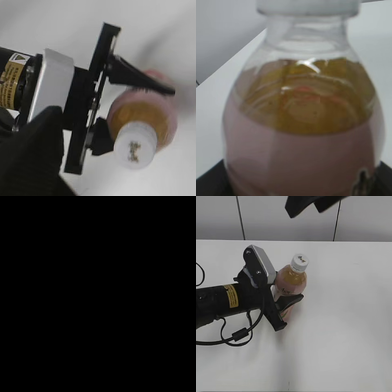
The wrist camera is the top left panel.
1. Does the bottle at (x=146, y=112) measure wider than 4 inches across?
No
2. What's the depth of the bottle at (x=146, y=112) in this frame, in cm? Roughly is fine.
I'd estimate 26 centimetres.
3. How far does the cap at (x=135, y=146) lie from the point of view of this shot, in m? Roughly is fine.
Close to 0.21 metres.
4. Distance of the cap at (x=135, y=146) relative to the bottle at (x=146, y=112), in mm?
Approximately 50 millimetres.
